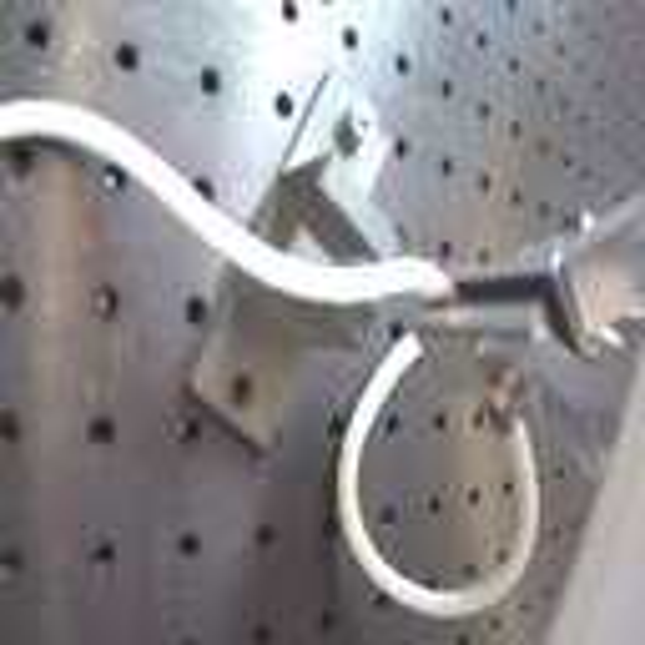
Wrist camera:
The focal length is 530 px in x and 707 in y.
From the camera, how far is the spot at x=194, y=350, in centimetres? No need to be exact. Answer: Maybe 12 centimetres.
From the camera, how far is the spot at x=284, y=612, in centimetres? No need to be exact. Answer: Maybe 14 centimetres.
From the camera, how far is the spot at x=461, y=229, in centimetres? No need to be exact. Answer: Maybe 18 centimetres.
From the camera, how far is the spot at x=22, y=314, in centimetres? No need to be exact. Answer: Maybe 10 centimetres.
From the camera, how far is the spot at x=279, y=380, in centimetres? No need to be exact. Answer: Maybe 14 centimetres.
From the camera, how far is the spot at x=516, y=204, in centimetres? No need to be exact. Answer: Maybe 21 centimetres.
